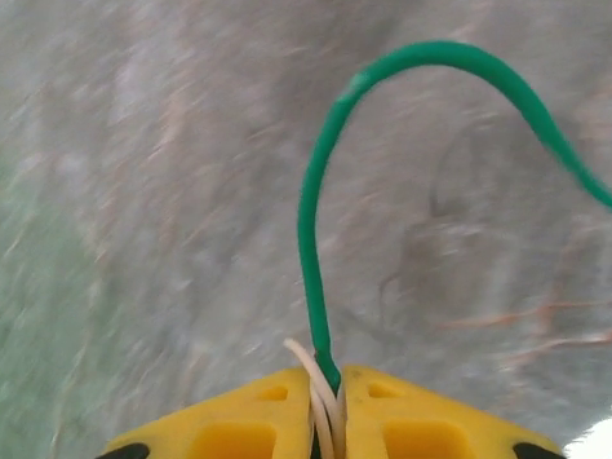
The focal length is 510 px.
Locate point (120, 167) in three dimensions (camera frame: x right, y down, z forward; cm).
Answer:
(-6.6, -2.2, 18.1)

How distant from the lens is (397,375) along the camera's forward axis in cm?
15.1

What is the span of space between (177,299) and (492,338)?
4.11 inches

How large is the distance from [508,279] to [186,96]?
115mm

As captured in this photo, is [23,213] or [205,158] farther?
[23,213]

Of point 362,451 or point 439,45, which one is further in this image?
point 439,45

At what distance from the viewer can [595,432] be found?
0.131 m

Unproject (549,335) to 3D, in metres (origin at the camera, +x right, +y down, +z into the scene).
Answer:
(0.065, 0.028, 0.132)

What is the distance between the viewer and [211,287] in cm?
17.3

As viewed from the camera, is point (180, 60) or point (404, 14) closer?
point (404, 14)

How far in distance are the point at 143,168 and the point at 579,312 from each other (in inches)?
5.62

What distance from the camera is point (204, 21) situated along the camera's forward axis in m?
0.160

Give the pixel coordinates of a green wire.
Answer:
[433, 49]

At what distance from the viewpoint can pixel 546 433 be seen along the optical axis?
0.136 metres

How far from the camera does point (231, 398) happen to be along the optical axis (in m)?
0.079

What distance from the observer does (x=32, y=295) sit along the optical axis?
207mm

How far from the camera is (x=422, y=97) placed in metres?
0.136

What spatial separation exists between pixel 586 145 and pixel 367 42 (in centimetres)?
6.5
